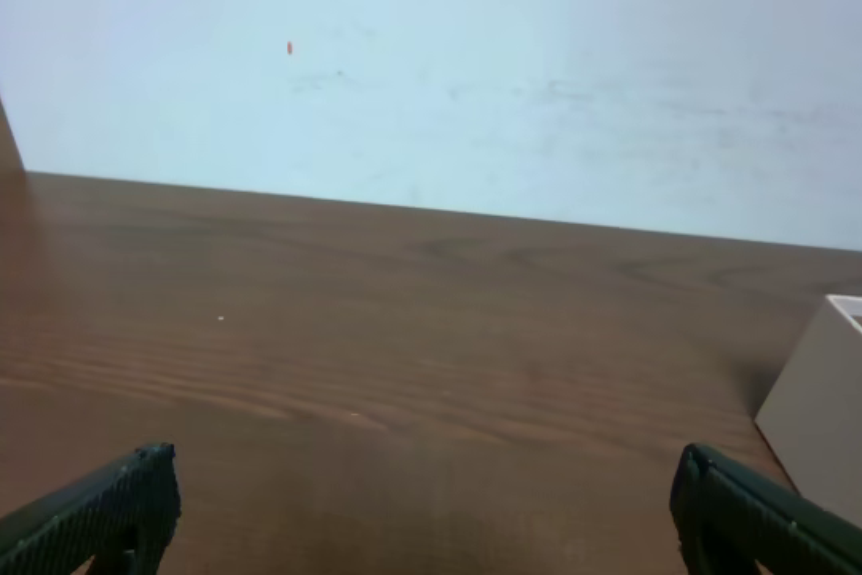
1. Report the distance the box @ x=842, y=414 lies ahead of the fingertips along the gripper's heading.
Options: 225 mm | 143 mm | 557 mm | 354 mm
143 mm
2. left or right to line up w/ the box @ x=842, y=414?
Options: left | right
right
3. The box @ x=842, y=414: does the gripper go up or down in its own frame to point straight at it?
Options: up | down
down
